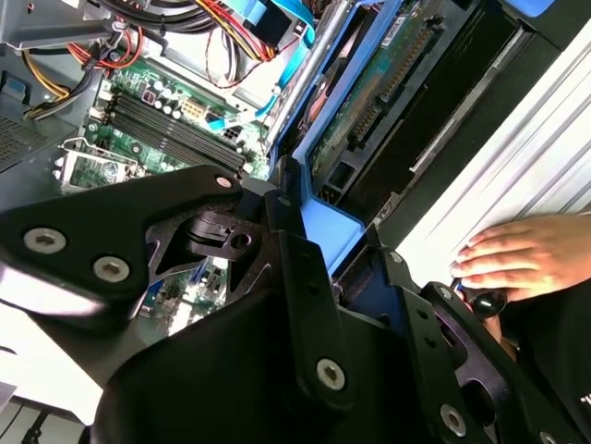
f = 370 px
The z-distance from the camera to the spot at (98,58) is 28.4 centimeters.
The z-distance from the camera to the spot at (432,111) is 12.7 centimeters.
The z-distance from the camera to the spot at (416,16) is 12.4 centimeters.
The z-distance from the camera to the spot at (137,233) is 7.7 centimeters.
